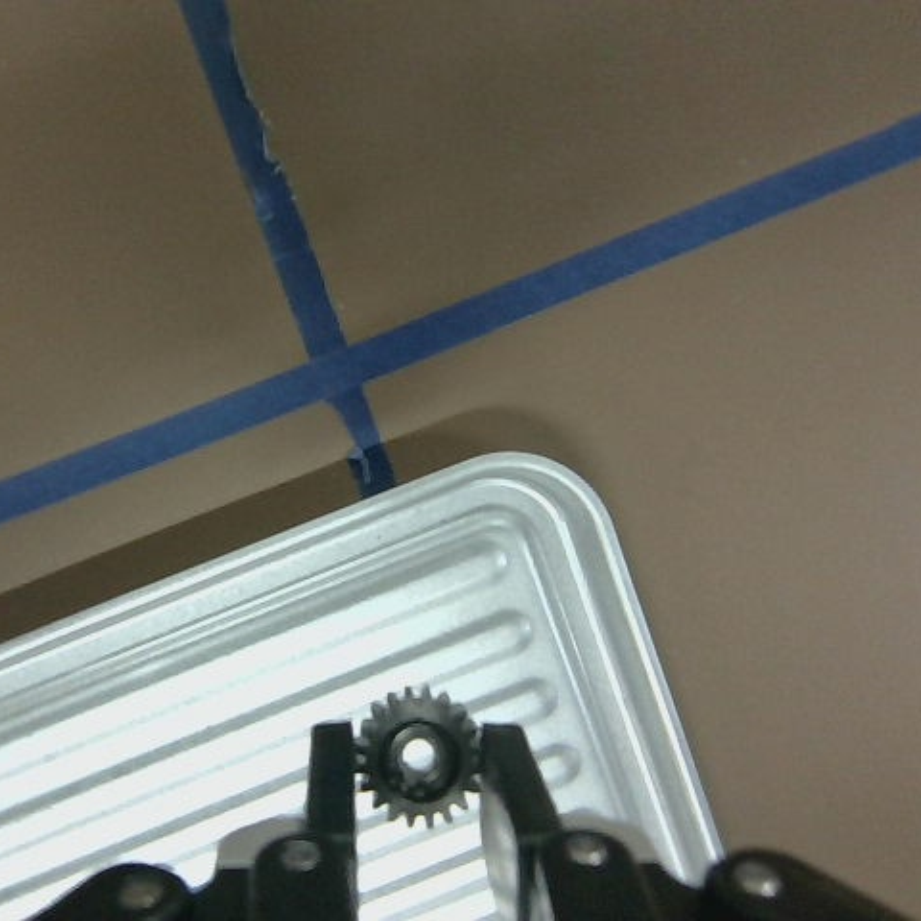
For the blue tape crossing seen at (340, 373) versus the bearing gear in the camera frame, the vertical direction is up.
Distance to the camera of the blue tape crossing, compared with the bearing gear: farther.
